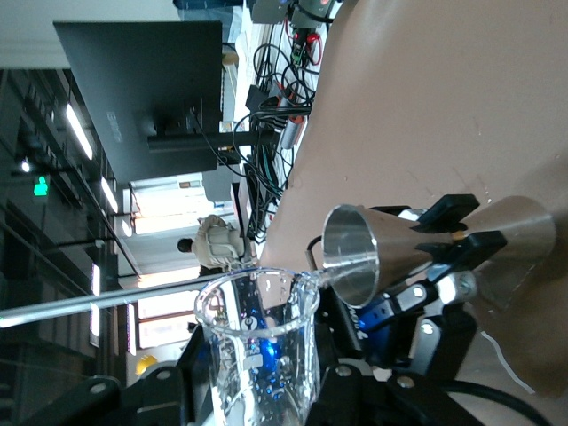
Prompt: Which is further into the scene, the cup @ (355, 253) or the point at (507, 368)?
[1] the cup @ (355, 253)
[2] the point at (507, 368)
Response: [2]

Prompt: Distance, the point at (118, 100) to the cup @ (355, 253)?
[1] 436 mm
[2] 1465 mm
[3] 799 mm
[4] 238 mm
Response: [3]

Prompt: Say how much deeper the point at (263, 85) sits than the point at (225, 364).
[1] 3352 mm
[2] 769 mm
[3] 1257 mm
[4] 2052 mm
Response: [2]

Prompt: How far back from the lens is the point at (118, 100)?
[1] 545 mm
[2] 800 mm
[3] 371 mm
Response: [2]

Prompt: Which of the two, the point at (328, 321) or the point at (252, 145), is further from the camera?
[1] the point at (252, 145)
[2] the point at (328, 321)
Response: [1]

